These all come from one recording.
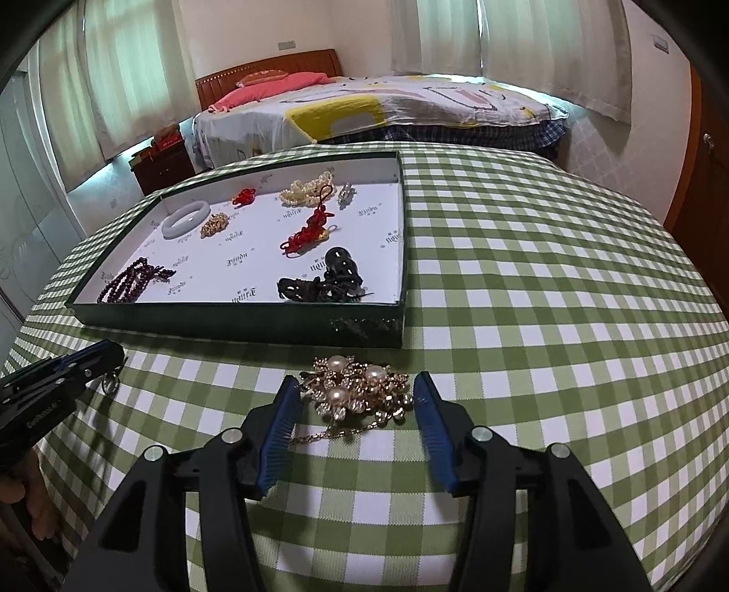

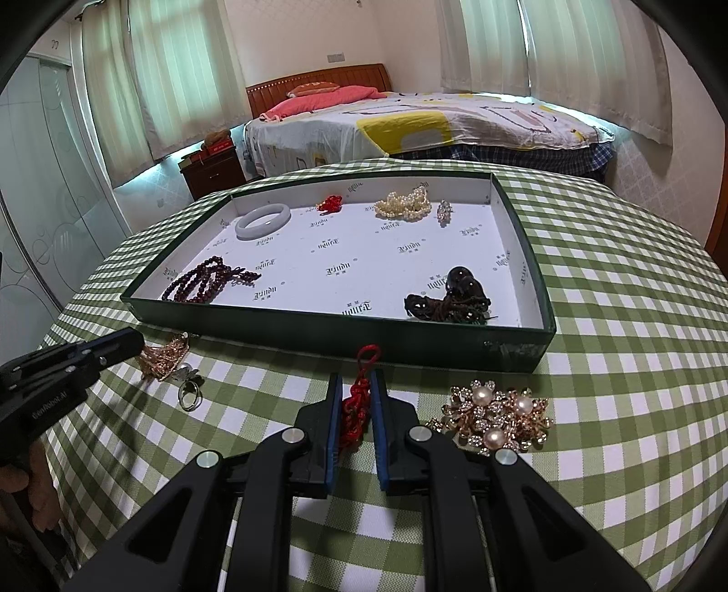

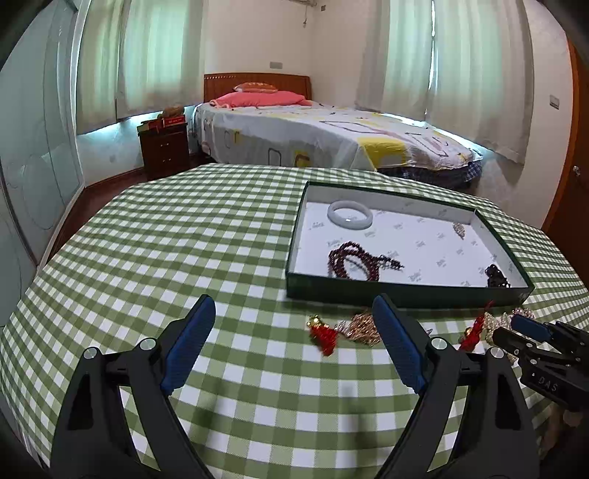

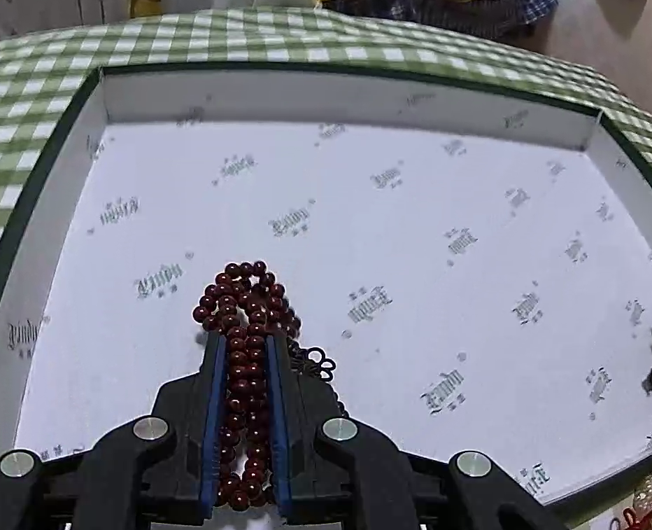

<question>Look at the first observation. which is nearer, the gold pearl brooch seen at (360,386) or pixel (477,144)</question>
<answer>gold pearl brooch seen at (360,386)</answer>
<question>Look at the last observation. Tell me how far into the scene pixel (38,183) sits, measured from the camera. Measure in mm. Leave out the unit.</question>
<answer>130</answer>
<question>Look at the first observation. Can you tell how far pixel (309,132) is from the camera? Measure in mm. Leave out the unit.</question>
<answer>462</answer>
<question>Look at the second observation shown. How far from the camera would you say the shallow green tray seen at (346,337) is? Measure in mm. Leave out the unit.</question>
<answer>137</answer>
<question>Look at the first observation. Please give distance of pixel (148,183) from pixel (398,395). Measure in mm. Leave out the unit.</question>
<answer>2320</answer>
